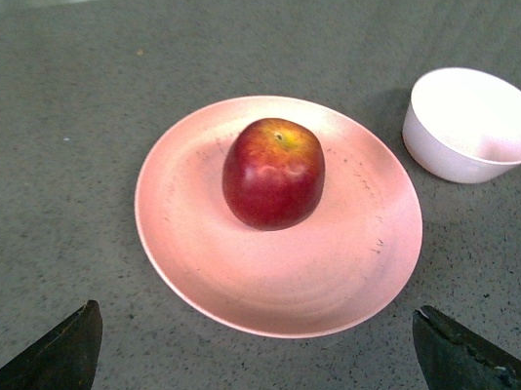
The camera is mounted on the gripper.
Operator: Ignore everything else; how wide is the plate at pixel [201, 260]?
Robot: Somewhere near 22.0 centimeters.
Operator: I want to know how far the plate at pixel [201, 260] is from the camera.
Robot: Its depth is about 30.3 centimeters.
